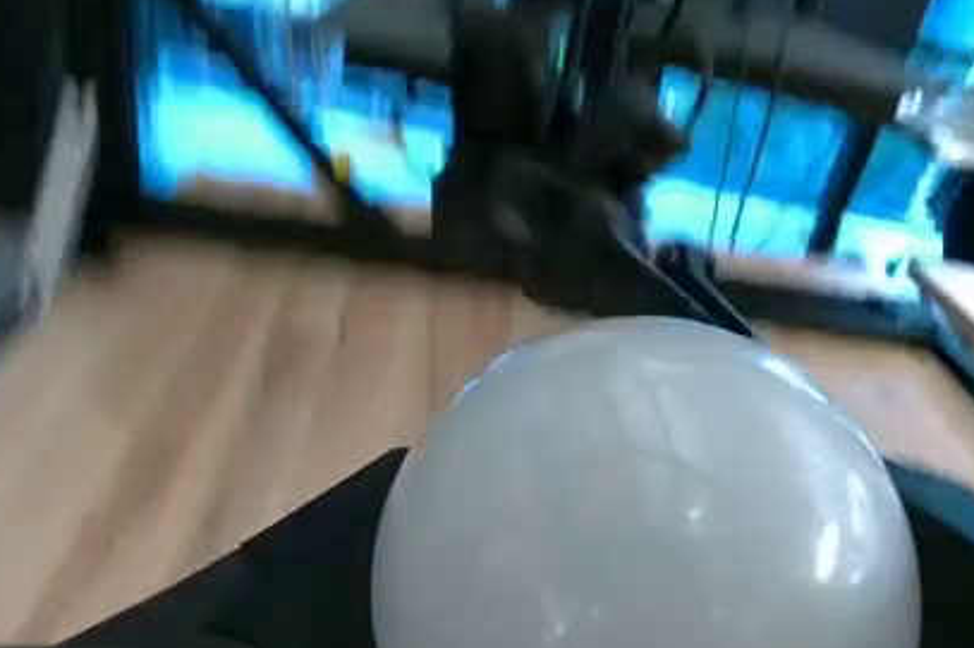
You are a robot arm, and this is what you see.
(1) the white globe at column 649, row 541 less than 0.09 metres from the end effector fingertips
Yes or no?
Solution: yes
